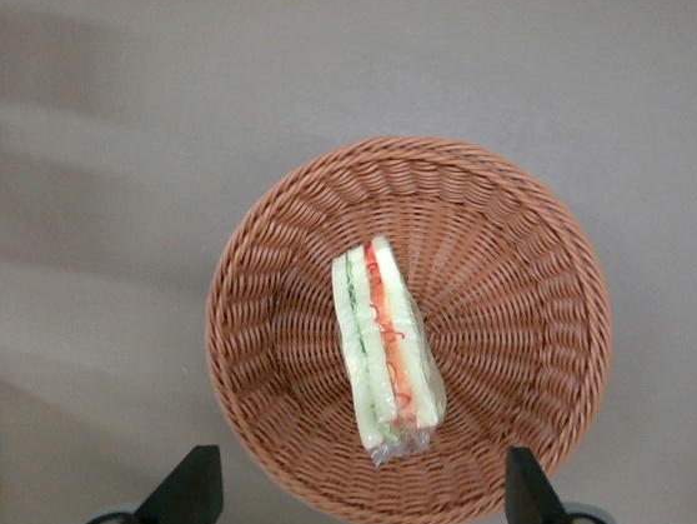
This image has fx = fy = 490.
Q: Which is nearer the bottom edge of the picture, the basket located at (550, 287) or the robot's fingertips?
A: The robot's fingertips
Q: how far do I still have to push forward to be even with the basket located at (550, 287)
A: 21.5 cm
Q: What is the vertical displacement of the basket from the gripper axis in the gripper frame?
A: Up: 2.6 cm
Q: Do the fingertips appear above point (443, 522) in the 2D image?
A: Yes
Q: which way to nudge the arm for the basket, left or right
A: Right
